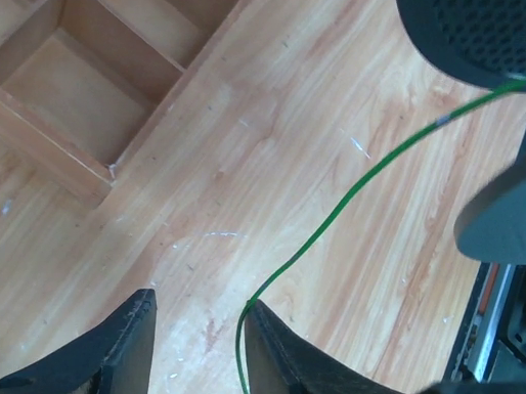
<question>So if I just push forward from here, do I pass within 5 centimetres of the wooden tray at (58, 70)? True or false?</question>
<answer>false</answer>
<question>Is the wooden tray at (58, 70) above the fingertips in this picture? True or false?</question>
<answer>true</answer>
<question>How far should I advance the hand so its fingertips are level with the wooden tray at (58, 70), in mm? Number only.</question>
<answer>183</answer>
